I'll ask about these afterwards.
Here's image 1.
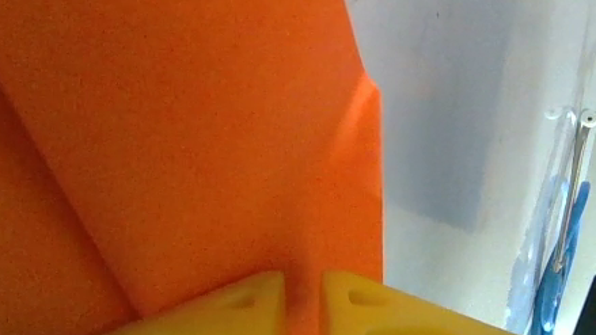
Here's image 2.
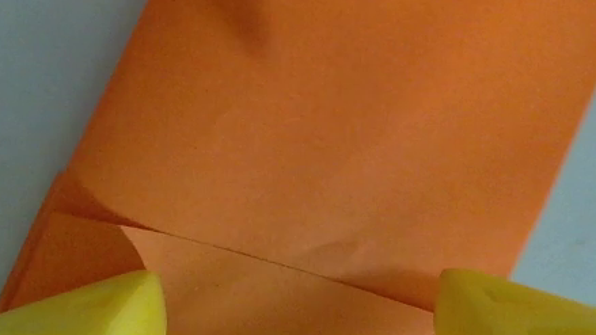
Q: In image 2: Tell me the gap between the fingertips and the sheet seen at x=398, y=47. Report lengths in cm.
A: 5.0 cm
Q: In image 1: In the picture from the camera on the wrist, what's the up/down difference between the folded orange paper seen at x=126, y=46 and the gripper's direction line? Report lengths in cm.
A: up: 5.1 cm
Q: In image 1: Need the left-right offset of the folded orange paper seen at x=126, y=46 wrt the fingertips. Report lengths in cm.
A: left: 2.0 cm
